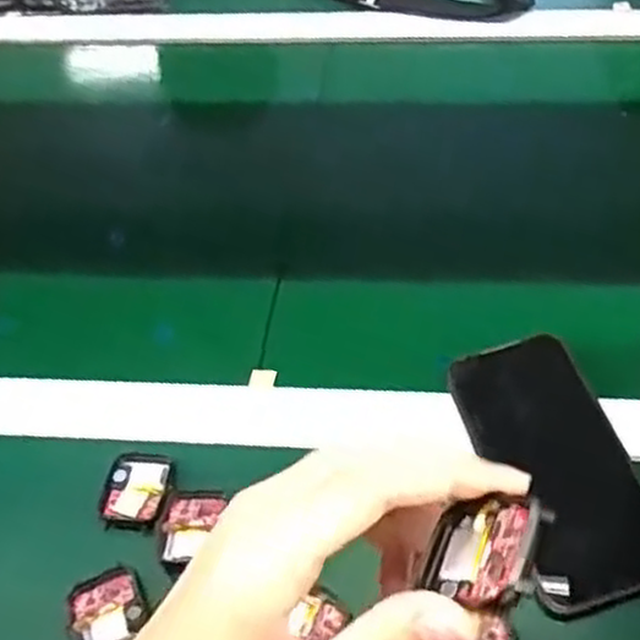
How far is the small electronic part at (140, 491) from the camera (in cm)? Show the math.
Opposite edges: (136, 453), (136, 529)
Real size ≈ 4.4 cm
Size in pixels = 529 - 453 = 76 px
Focal length ≈ 870 px
Depth = focal length · real size / size in pixels = 870 · 4.4 / 76 = 50.4 cm
